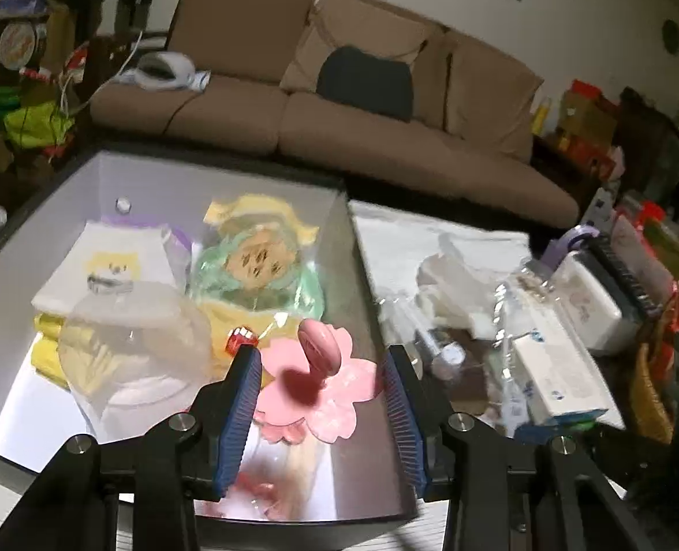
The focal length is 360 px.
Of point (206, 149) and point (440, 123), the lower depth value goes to point (206, 149).
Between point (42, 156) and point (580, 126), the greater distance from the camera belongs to point (580, 126).
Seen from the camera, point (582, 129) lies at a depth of 161.7 cm.
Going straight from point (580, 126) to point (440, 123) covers 102.0 cm.
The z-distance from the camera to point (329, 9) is 110.6 cm.
